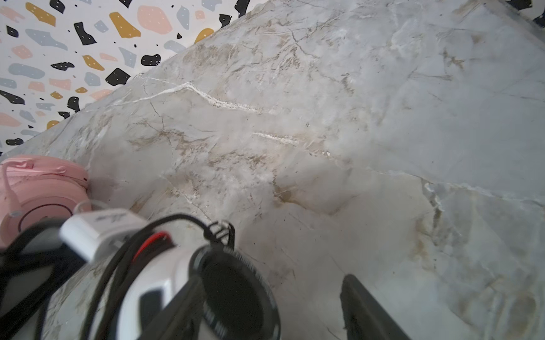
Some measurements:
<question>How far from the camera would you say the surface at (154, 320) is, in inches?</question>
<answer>about 2.7 inches</answer>
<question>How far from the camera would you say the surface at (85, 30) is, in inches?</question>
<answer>about 16.8 inches</answer>
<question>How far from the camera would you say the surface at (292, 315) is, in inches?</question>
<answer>about 7.4 inches</answer>
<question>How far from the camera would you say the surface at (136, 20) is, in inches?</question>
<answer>about 16.9 inches</answer>
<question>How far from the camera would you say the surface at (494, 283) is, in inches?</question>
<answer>about 5.9 inches</answer>
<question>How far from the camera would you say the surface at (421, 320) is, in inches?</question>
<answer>about 6.2 inches</answer>
